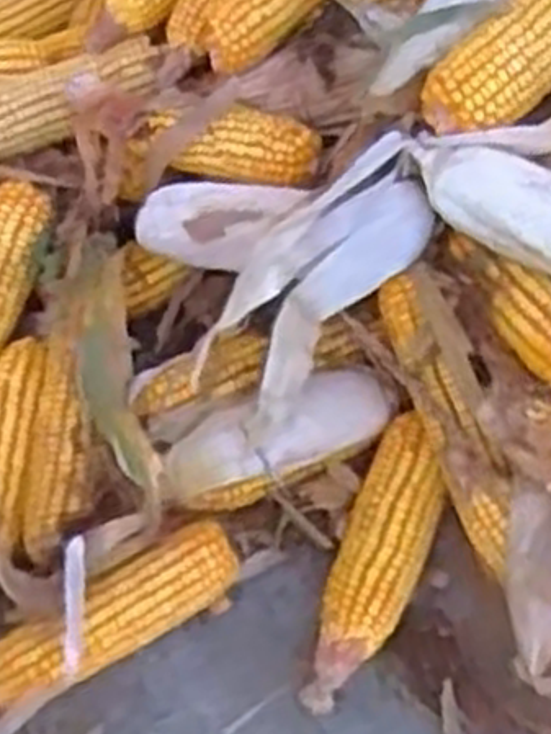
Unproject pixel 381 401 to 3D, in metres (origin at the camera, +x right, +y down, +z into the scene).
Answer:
(0.067, 0.020, 0.759)

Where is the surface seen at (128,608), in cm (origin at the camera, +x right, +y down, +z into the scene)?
(-8.1, 13.3, 70.5)

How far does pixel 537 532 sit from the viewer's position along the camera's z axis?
0.655 m

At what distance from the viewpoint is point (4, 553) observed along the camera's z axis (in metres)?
0.724

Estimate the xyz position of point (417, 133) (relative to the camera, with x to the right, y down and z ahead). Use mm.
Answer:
(80, -132, 664)

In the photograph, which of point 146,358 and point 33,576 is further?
point 146,358

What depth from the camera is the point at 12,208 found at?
786 mm

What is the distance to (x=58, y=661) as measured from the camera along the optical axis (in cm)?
69.2

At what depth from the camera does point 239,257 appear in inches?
29.12

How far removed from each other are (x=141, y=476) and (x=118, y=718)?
13.4cm

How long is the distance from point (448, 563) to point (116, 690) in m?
0.203

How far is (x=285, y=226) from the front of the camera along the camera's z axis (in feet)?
2.273

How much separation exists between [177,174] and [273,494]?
0.208 meters

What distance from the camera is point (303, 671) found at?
70.9 cm

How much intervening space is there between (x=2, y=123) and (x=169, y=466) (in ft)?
0.846

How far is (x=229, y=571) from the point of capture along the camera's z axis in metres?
0.714

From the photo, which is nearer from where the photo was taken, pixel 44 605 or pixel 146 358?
pixel 44 605

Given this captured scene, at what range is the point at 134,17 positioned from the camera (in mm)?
823

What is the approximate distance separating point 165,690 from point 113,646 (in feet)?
0.142

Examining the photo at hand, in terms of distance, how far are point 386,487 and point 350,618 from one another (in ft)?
0.252
